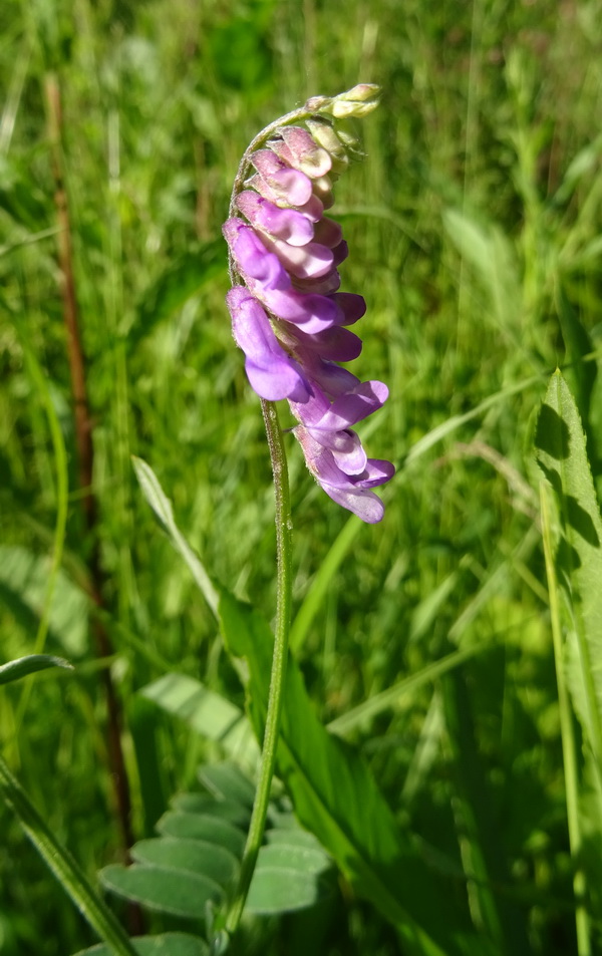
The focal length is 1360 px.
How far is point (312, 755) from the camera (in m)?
0.168
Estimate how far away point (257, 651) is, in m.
0.162
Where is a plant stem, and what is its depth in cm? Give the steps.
Pixel: (278, 660)
Opposite edges: (234, 929), (274, 407)
Apparent size = √((274 - 234)² + (929 - 407)²) = 524 px
Real size ≈ 5.1 cm
Distance = focal length · real size / apparent size = 1360 · 5.1 / 524 = 13.2 cm
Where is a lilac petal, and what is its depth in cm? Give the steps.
Pixel: (264, 351)
Opposite edges: (230, 290), (296, 401)
Apparent size = √((296 - 230)² + (401 - 290)²) = 129 px
Real size ≈ 1.3 cm
Distance = focal length · real size / apparent size = 1360 · 1.3 / 129 = 13.7 cm
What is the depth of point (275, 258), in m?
0.132
